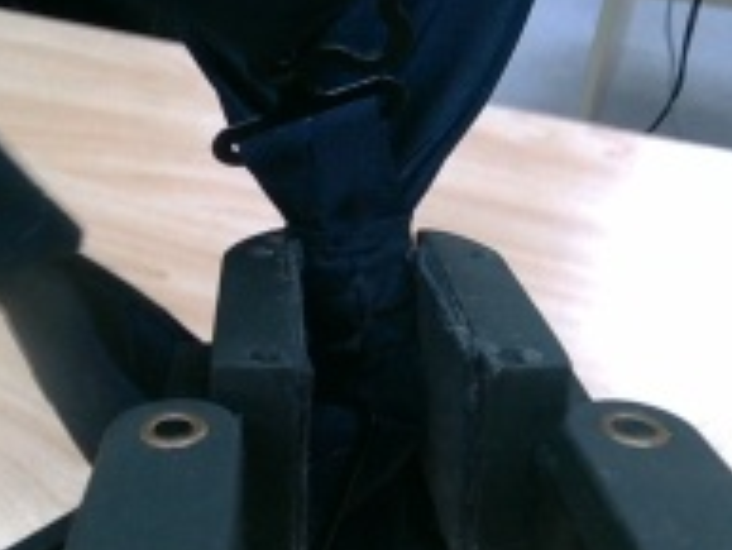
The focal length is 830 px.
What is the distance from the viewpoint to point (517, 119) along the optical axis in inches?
16.61

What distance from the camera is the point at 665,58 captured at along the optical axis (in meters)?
1.46

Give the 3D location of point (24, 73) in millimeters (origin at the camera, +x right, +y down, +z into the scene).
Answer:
(-191, -113, 443)

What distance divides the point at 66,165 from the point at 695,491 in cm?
36.2

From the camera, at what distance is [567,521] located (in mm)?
72

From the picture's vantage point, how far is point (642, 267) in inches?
13.40

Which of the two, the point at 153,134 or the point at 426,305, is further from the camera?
the point at 153,134

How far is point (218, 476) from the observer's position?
0.06 m

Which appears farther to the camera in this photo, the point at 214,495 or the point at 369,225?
the point at 369,225

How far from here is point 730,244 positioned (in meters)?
0.35

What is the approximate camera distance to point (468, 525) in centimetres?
8.0

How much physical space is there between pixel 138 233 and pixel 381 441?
0.27 m

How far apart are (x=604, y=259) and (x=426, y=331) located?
26.6 cm

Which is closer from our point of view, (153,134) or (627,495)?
(627,495)

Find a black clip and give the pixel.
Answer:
(324, 92)

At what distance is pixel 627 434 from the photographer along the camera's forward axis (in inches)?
2.88

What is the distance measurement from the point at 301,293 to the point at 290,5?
0.101 feet

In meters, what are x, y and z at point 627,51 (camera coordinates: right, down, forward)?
(0.451, -0.390, 1.471)
